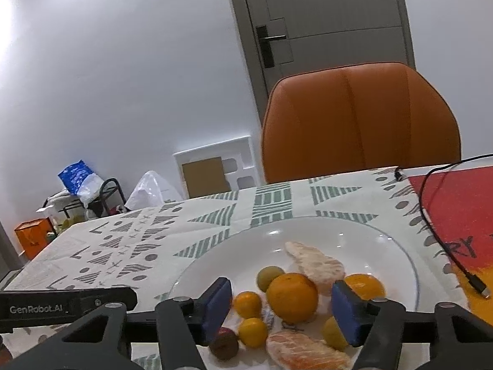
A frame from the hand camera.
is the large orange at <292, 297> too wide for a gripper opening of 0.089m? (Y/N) N
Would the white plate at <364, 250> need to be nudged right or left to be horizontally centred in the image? Left
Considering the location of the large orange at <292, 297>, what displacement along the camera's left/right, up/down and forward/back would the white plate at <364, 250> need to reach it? 0.068m to the left, 0.030m down, 0.041m back
